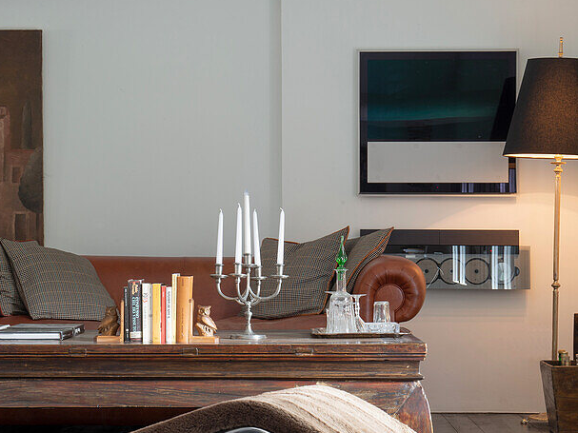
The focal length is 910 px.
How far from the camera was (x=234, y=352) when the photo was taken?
2990 mm

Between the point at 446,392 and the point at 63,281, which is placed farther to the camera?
the point at 446,392

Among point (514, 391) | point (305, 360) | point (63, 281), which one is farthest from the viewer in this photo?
point (514, 391)

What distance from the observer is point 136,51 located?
517cm

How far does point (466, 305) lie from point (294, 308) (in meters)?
1.21

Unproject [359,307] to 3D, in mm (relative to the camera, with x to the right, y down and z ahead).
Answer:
(294, 382, 3824)

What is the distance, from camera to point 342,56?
16.4ft

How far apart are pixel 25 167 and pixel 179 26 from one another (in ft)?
3.86

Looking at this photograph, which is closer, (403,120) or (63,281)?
(63,281)

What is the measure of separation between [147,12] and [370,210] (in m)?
1.70

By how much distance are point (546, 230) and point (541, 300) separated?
14.7 inches

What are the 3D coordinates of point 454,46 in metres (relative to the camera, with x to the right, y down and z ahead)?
(0.90, -0.93, 4.98)

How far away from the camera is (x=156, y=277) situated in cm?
450

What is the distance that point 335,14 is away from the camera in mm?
5016

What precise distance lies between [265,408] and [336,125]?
3.58 metres

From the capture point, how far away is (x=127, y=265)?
4.57 metres

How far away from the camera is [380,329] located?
3.32 m

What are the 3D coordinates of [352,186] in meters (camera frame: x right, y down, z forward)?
(0.35, -0.16, 4.99)

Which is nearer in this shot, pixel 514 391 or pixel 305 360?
pixel 305 360

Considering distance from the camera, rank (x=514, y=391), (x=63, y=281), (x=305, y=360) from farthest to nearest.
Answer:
(x=514, y=391), (x=63, y=281), (x=305, y=360)

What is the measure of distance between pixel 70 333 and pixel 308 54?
2371 mm

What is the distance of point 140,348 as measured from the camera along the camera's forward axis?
300 centimetres

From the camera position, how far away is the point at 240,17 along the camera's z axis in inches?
204
